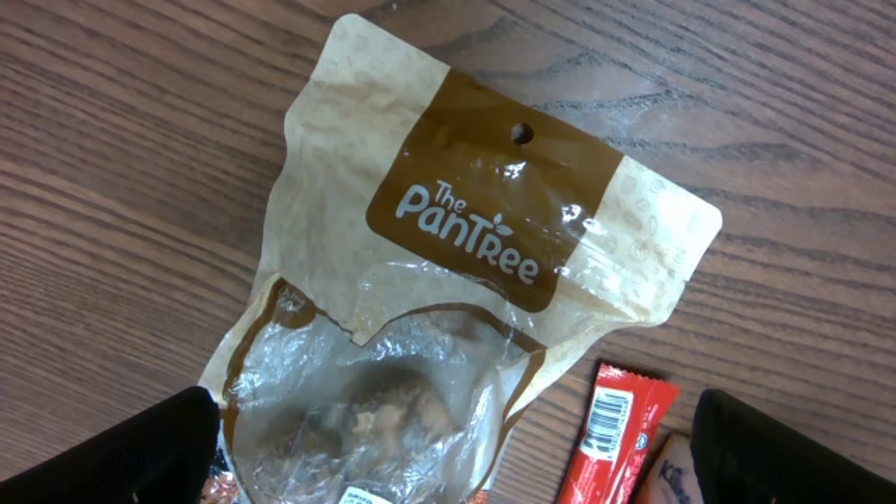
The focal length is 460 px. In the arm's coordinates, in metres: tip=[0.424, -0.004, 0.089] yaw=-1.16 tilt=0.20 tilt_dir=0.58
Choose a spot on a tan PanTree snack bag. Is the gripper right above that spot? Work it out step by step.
Tan PanTree snack bag: at (478, 242)
Spot straight below the gripper: (453, 300)
Gap right in the image ≈ 0.008 m
Gap up in the image ≈ 0.021 m
Image right, in the arm's axes = (cos(yaw), sin(yaw)) = (cos(-1.16), sin(-1.16)) = (0.399, -0.917)
Image up, in the arm's axes = (-sin(yaw), cos(yaw)) = (0.917, 0.399)
Move = gap right · image right + gap up · image up = 0.008 · (0.399, -0.917) + 0.021 · (0.917, 0.399) = (0.022, 0.001) m
Target = tip + move = (0.424, -0.004) + (0.022, 0.001) = (0.446, -0.003) m
Length of the move = √(0.022² + 0.001²) = 0.022 m
Lined up (within 0.02 m)? 0.022 ≥ 0.02, so no
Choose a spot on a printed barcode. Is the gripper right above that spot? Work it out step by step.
Printed barcode: at (611, 403)
Spot straight below the gripper: (453, 300)
Gap right in the image ≈ 0.066 m
Gap up in the image ≈ -0.052 m
Image right, in the arm's axes = (cos(yaw), sin(yaw)) = (cos(-1.16), sin(-1.16)) = (0.399, -0.917)
Image up, in the arm's axes = (-sin(yaw), cos(yaw)) = (0.917, 0.399)
Move = gap right · image right + gap up · image up = 0.066 · (0.399, -0.917) + (-0.052) · (0.917, 0.399) = (-0.021, -0.081) m
Target = tip + move = (0.424, -0.004) + (-0.021, -0.081) = (0.403, -0.085) m
Length of the move = √((-0.021)² + (-0.081)²) = 0.084 m
Lined up (within 0.02 m)? 0.084 ≥ 0.02, so no
